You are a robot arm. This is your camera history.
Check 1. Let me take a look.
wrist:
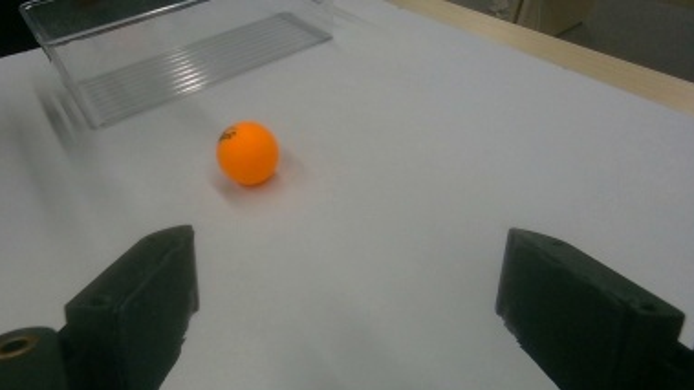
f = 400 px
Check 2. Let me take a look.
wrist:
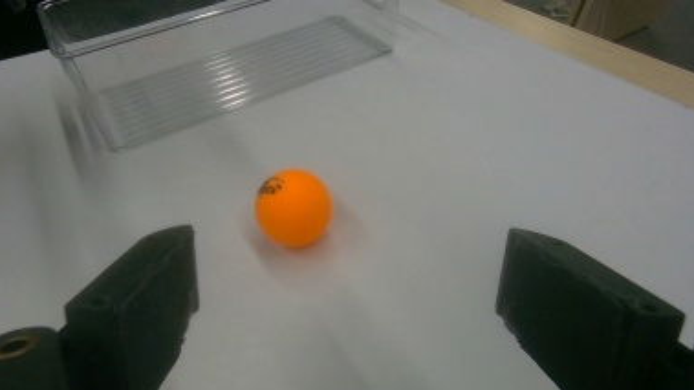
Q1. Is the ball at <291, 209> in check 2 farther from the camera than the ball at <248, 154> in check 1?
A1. No

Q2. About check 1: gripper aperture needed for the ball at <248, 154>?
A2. 1.5 in

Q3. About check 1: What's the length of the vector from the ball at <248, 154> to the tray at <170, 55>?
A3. 8.9 in

